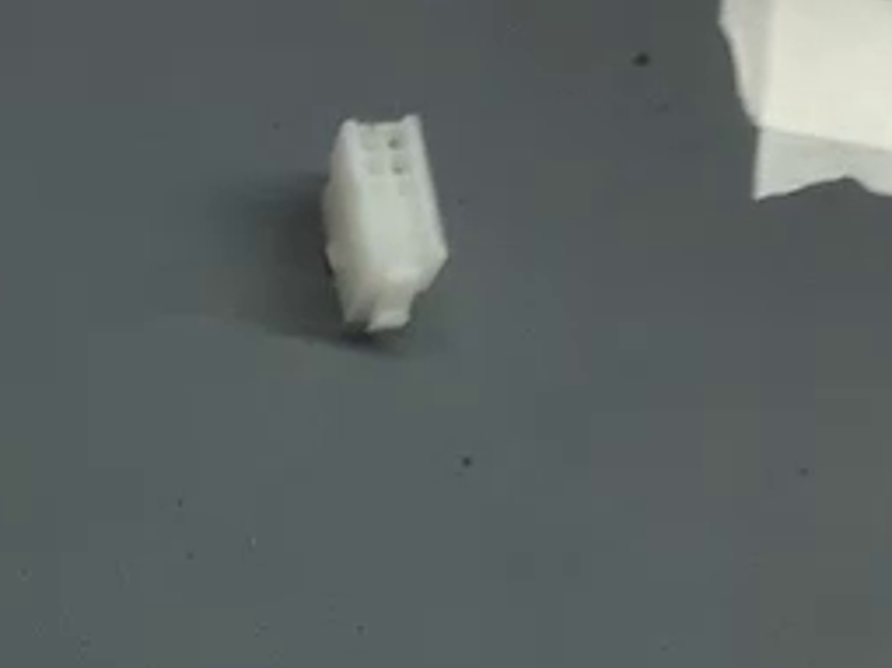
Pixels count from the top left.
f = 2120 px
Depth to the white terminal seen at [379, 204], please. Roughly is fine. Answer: 0.33 metres
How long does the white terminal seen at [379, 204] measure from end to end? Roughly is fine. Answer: 0.03 metres
